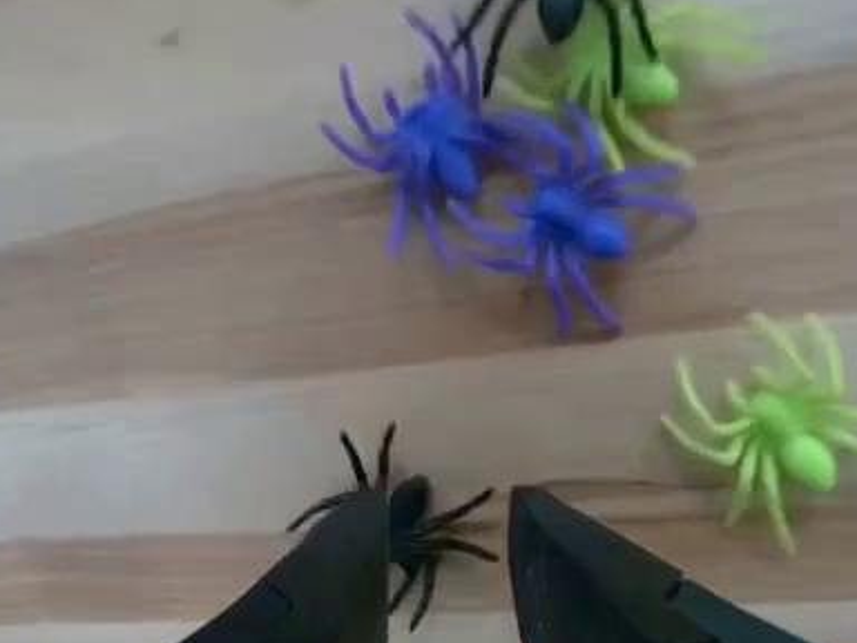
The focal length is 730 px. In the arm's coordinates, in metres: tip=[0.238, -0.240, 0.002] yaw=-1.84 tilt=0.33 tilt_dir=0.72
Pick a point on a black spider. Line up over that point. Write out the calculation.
Black spider: at (422, 541)
Where the gripper would land: (469, 496)
Error right in the image ≈ -0.007 m
Error up in the image ≈ -0.008 m
Image right, in the arm's axes = (cos(yaw), sin(yaw)) = (cos(-1.84), sin(-1.84)) = (-0.266, -0.964)
Image up, in the arm's axes = (-sin(yaw), cos(yaw)) = (0.964, -0.266)
Move = error right · image right + error up · image up = -0.007 · (-0.266, -0.964) + (-0.008) · (0.964, -0.266) = (-0.006, 0.009) m
New position = tip + move = (0.238, -0.240) + (-0.006, 0.009) = (0.232, -0.231) m
Distance to move = √((-0.006)² + 0.009²) = 0.011 m
Lined up to begin with (within 0.02 m)? 0.011 < 0.02, so yes
